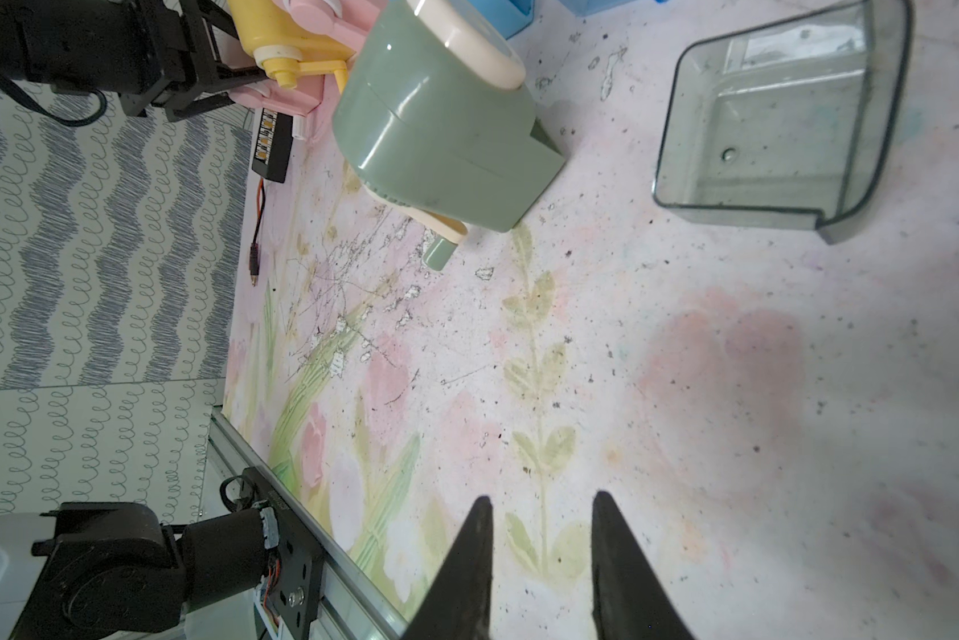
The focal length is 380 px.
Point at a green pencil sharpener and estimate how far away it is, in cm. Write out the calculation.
Pixel: (445, 144)
Edges: (362, 181), (518, 57)
Apparent span = sqrt((518 - 362)^2 + (181 - 57)^2) = 199 px
Real span ≈ 7.3 cm
Depth = focal length * real span / apparent span = 380 * 7.3 / 199 = 13.9 cm
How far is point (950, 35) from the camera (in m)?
0.104
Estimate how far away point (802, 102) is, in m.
0.125
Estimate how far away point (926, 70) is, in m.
0.107
